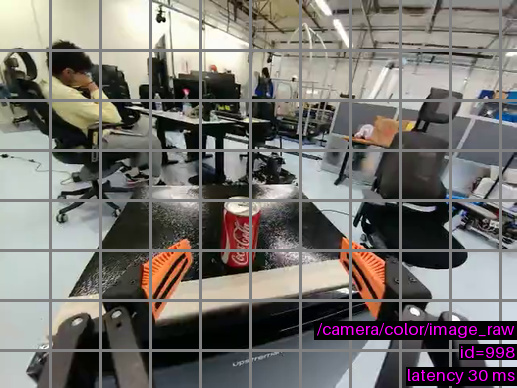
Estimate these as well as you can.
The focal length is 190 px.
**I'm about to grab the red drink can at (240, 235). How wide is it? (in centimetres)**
Around 5.3 centimeters.

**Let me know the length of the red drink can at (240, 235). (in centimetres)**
Around 11.6 centimeters.

